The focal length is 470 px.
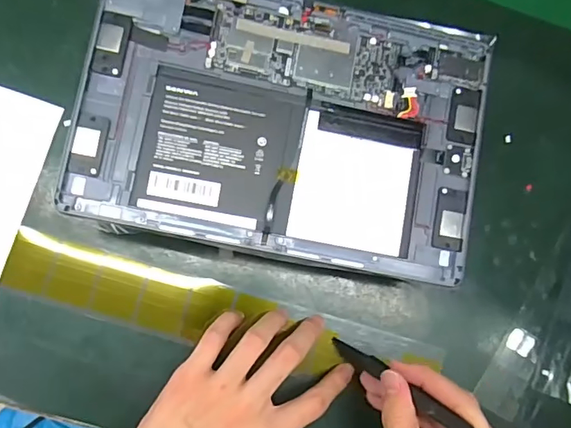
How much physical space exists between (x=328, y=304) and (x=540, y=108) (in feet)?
0.769

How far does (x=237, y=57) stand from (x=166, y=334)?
19.5cm

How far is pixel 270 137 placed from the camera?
0.986 feet

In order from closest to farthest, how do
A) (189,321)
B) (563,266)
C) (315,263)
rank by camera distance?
1. (315,263)
2. (189,321)
3. (563,266)

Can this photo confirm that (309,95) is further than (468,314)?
No

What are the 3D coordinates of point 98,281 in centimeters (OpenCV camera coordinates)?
(-13.1, 4.7, 31.7)

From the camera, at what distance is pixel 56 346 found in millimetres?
311

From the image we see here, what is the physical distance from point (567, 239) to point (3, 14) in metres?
0.455

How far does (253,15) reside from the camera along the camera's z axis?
12.34 inches

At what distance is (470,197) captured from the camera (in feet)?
1.023

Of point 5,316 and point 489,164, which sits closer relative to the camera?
point 5,316

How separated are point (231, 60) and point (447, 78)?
145 millimetres

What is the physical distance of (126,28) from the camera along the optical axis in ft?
0.978

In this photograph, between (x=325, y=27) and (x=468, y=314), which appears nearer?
(x=325, y=27)

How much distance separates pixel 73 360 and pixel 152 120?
17.4 centimetres

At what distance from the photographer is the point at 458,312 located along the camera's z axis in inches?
14.02

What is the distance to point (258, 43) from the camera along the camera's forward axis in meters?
0.310

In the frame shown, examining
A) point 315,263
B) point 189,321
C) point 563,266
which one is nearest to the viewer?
point 315,263

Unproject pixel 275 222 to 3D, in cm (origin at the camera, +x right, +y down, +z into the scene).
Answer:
(-0.7, 0.6, 29.1)

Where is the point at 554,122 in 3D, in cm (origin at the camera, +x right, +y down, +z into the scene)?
(21.4, -7.2, 39.3)

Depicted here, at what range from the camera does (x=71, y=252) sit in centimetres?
31.8

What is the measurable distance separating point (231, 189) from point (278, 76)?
0.266 ft

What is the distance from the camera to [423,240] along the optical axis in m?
0.308
